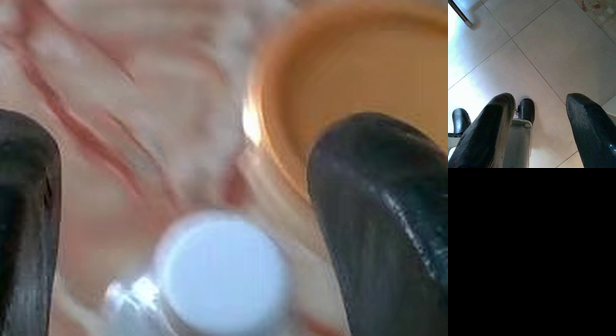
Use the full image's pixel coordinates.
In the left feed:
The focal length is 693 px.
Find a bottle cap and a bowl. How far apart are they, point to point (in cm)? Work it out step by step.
Bottle cap: pixel (222, 275), depth ≈ 13.8 cm
Bowl: pixel (406, 94), depth ≈ 28.3 cm
Offset in the image plane ≈ 10.1 cm
Depth offset = 28.3 − 13.8 = 14.5 cm
Straight-line distance = √(offset in the image plane² + depth offset²) = √(10.1² + 14.5²) = 17.7 cm
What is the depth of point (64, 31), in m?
0.354
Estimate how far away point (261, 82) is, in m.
0.269
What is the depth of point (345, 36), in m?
0.294
